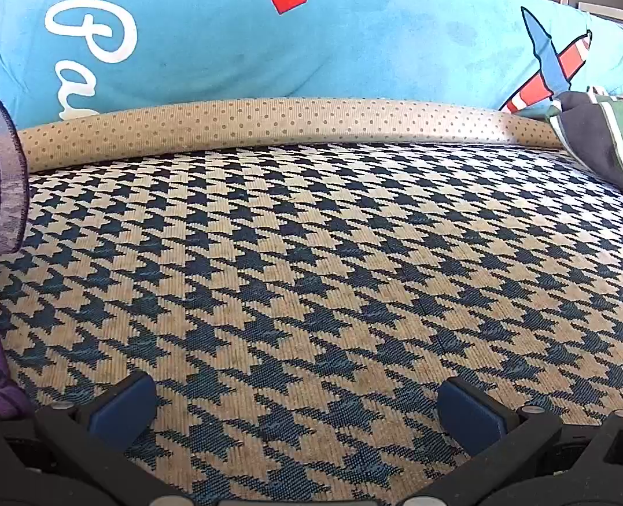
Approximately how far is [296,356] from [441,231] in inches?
4.84

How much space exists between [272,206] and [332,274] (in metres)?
0.069

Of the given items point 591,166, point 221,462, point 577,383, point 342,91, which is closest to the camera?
point 221,462

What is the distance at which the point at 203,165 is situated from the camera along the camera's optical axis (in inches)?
11.91

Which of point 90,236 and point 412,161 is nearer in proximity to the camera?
point 90,236

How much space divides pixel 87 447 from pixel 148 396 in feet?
0.186

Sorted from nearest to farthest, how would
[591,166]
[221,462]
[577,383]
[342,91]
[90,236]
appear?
[221,462]
[577,383]
[90,236]
[591,166]
[342,91]

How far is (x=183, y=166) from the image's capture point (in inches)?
11.84

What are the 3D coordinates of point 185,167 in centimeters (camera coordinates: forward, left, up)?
(29.8, 9.0, 6.2)

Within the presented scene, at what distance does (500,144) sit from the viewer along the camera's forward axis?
0.385 metres

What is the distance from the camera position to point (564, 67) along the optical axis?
1.346 ft

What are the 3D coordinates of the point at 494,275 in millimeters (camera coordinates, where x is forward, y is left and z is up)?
(211, -96, -11)

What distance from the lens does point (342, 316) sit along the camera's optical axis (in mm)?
183

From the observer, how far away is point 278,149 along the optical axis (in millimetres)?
340

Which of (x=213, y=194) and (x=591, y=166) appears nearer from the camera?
(x=213, y=194)

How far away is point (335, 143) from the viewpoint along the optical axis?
361 millimetres

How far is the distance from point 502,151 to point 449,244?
0.189 meters

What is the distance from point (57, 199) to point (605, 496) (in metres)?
0.310

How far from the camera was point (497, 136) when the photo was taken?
382mm

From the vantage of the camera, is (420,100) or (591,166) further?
(420,100)

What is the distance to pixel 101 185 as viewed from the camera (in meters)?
0.273

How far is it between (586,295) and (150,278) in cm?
22.6

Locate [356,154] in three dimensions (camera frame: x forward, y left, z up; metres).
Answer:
(0.336, -0.035, 0.078)
